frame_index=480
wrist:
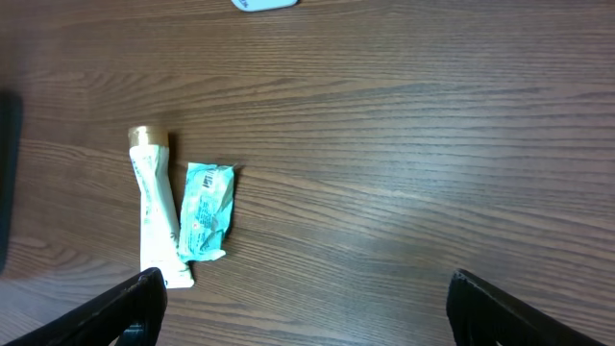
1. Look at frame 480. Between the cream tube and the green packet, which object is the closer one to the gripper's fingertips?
green packet
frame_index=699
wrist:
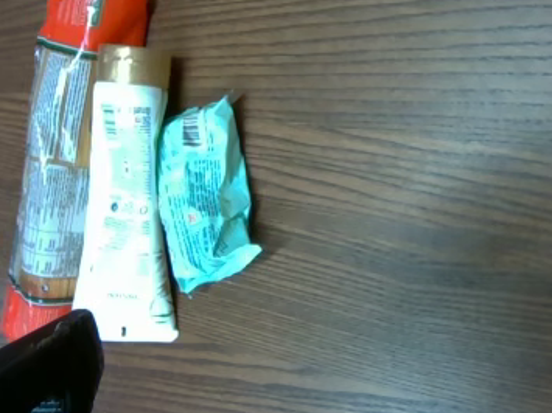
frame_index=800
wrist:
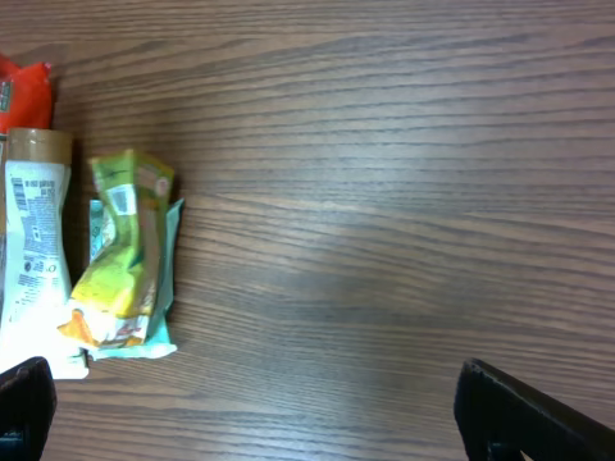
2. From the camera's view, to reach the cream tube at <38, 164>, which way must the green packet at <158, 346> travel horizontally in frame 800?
left
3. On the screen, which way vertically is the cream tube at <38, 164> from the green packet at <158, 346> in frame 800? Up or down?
up
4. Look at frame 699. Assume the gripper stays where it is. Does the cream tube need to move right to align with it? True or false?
True
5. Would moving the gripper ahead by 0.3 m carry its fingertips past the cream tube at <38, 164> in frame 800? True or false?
True
